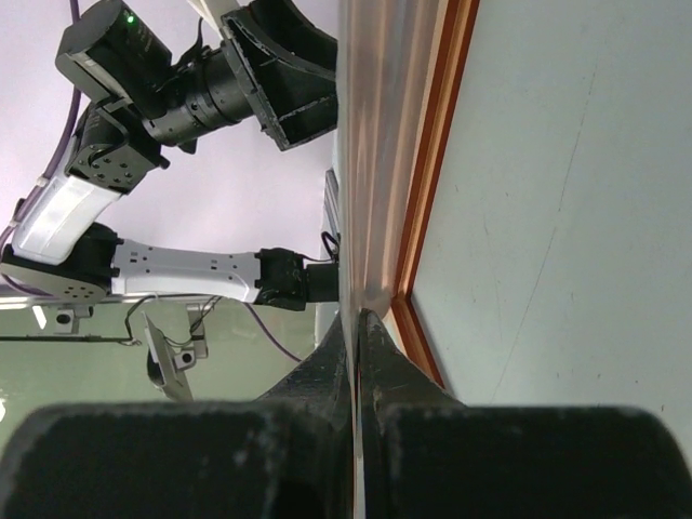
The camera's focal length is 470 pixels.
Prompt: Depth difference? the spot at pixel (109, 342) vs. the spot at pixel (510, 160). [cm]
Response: The extra depth of the spot at pixel (109, 342) over the spot at pixel (510, 160) is 84.0 centimeters.

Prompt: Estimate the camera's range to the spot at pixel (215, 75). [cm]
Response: The distance between the lens and the spot at pixel (215, 75) is 35.8 centimeters.

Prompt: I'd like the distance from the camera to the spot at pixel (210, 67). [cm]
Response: The estimated depth of the spot at pixel (210, 67) from the camera is 35.8 centimeters.

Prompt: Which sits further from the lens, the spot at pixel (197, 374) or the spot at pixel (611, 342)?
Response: Seen from the camera, of the spot at pixel (611, 342) and the spot at pixel (197, 374) the further one is the spot at pixel (197, 374).

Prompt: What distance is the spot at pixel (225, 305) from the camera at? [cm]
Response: Seen from the camera, the spot at pixel (225, 305) lies at a depth of 112.7 centimeters.

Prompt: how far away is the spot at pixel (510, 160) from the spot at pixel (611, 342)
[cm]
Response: The segment joining the spot at pixel (611, 342) and the spot at pixel (510, 160) has a length of 11.9 centimeters.

